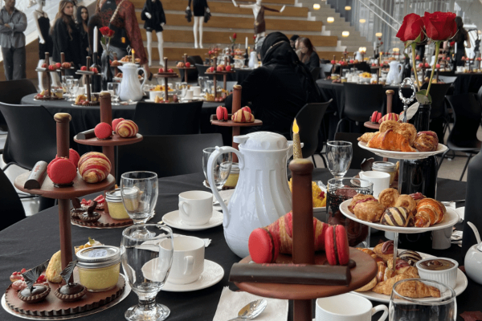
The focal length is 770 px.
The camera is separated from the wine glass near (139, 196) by 166 centimetres.
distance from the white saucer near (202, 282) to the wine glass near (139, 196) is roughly 29 centimetres
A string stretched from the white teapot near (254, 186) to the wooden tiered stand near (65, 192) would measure 37 centimetres.
